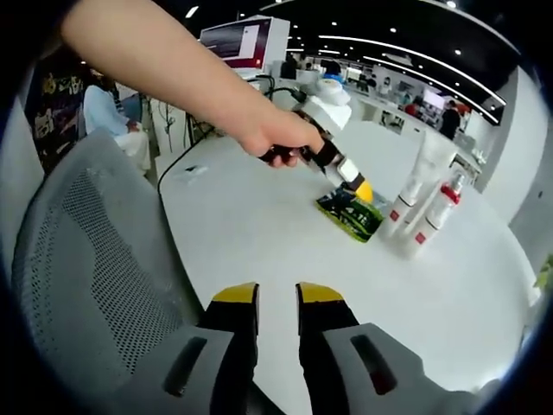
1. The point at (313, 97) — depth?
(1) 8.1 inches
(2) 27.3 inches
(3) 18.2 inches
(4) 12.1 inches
1
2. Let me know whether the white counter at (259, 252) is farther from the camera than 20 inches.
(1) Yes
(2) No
2
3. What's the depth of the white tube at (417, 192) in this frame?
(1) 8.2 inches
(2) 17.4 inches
1
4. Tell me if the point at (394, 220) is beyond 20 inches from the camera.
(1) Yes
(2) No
2
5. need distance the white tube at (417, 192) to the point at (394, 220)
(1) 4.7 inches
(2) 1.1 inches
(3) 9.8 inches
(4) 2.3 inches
4
